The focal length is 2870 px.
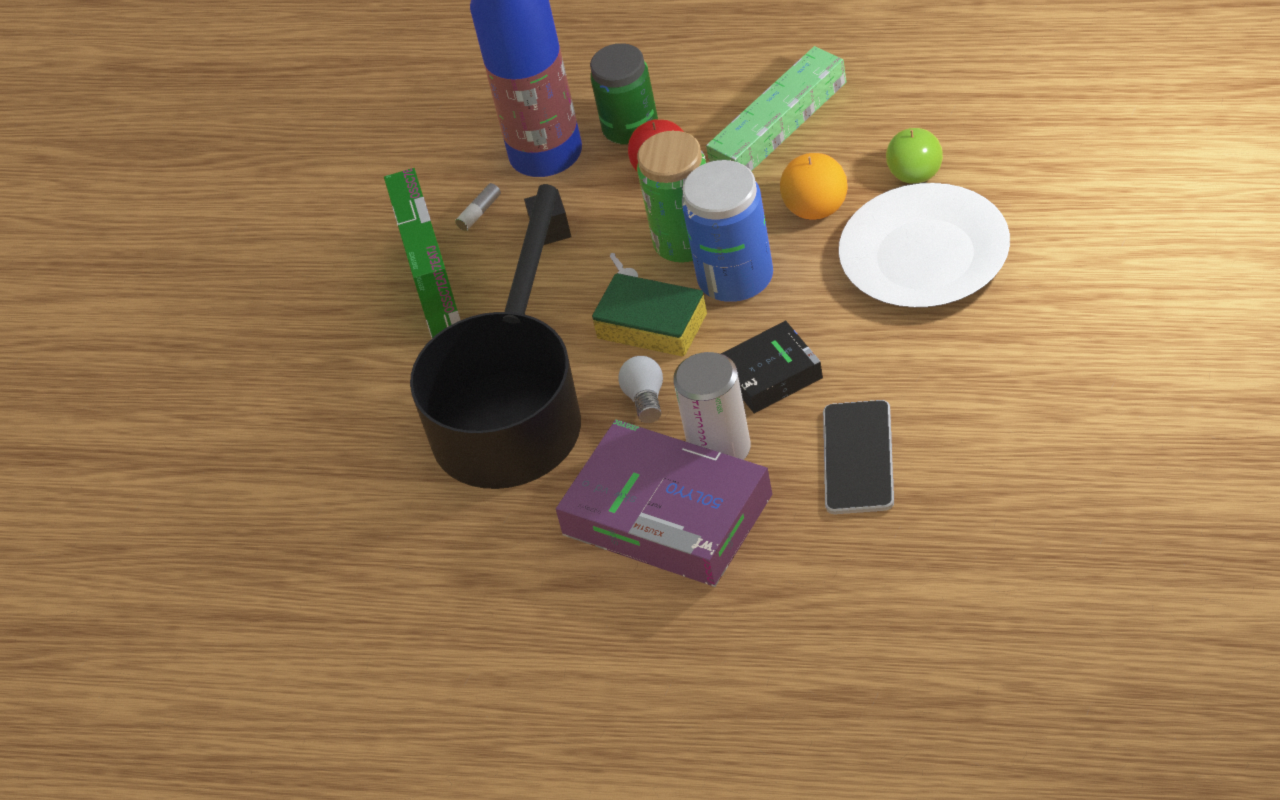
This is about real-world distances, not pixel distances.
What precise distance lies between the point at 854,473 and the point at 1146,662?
14.84 inches

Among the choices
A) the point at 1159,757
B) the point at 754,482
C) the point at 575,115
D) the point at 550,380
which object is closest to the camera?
the point at 1159,757

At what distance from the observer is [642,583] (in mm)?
2930

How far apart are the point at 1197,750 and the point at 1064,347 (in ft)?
1.73

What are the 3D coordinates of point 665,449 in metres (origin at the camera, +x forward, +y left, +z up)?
(2.982, -0.026, -0.051)

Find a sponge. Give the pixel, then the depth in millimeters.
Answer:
(649, 314), 3123 millimeters

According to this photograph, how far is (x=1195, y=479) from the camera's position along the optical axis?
2.91 m

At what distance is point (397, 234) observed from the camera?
10.886 feet

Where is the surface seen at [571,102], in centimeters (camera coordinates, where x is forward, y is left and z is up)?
(331.2, 7.9, 34.3)

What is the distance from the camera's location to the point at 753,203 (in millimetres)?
3081

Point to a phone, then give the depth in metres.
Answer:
(858,457), 2.985 metres

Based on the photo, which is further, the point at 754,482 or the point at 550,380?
the point at 550,380

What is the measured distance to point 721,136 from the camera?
3288 mm

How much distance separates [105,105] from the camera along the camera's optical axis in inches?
139.60

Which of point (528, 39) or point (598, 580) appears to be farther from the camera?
point (528, 39)

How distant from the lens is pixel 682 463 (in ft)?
9.73

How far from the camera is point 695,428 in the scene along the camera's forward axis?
2.96m

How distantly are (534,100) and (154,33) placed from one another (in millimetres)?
627

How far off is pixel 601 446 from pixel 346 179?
1.925ft
